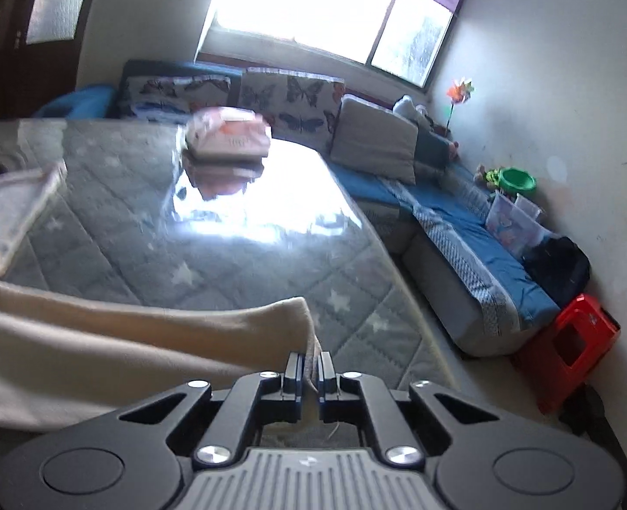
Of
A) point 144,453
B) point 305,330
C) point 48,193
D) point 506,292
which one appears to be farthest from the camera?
point 506,292

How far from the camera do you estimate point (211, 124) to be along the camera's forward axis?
0.427 meters

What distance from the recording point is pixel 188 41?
1540 mm

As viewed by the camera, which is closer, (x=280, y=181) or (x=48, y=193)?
(x=48, y=193)

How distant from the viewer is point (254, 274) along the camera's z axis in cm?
26.4

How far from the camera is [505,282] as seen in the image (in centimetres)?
125.3

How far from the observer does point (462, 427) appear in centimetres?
5.8

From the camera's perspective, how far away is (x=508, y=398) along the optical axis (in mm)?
1161

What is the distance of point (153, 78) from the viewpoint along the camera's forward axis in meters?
1.437

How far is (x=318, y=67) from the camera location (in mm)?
2352

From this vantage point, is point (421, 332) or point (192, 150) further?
point (192, 150)

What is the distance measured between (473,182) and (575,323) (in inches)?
48.26

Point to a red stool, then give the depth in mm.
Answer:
(574, 346), 1132 mm

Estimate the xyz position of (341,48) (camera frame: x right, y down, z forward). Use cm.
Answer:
(25.4, -182.5, 241.6)

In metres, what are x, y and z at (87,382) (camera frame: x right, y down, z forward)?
(-0.111, 0.060, 0.120)

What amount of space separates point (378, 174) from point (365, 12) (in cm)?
168.3

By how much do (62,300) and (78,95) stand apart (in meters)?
1.571

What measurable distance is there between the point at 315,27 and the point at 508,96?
164.3 centimetres
